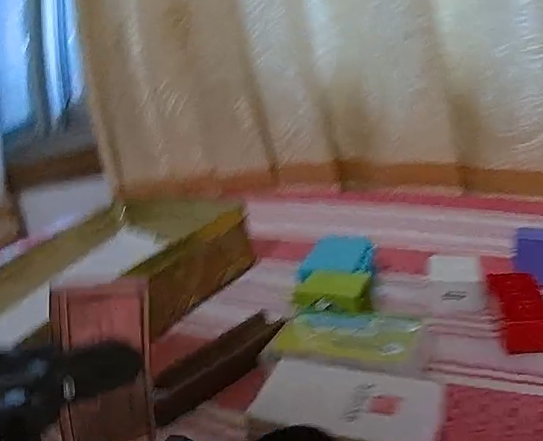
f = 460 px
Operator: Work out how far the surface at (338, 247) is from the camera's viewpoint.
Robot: about 32.9 cm
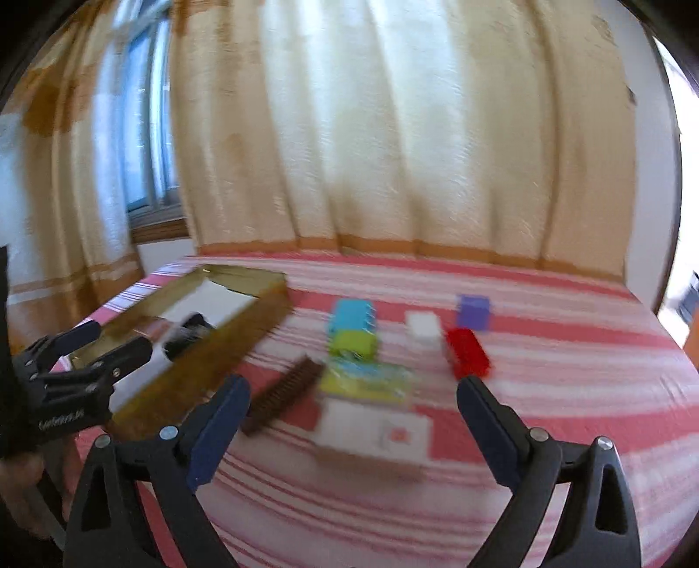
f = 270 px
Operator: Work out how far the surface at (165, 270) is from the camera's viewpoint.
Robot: about 58.1 cm
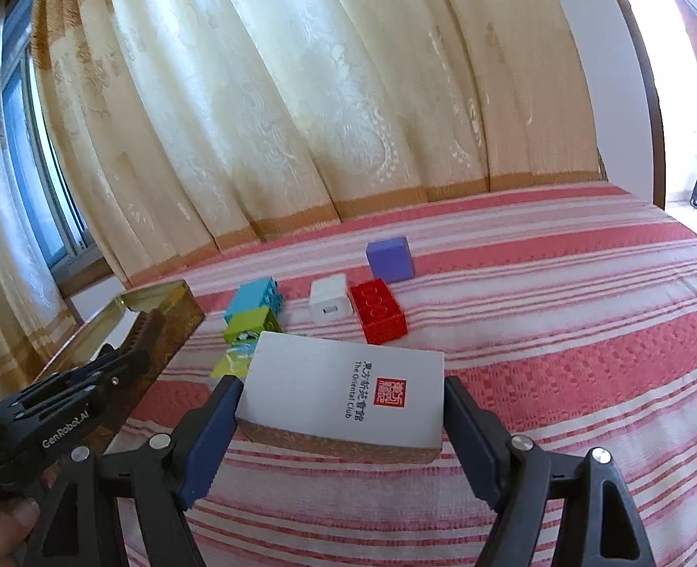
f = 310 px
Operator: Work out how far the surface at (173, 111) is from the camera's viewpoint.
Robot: about 40.3 cm
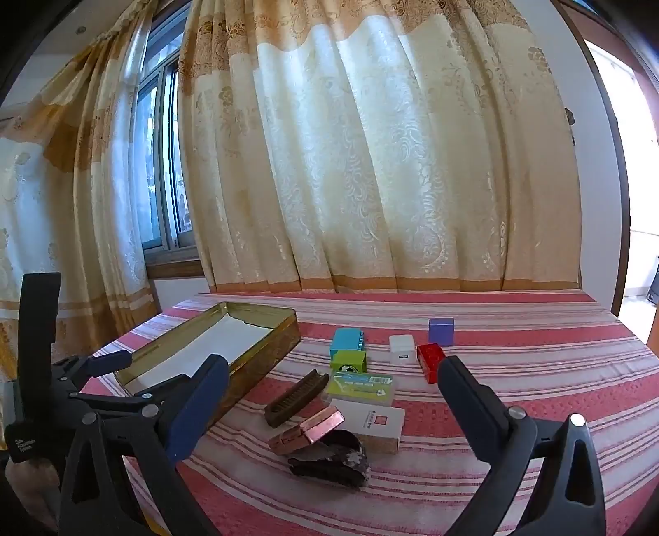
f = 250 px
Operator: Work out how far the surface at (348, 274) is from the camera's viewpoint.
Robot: about 62.8 cm
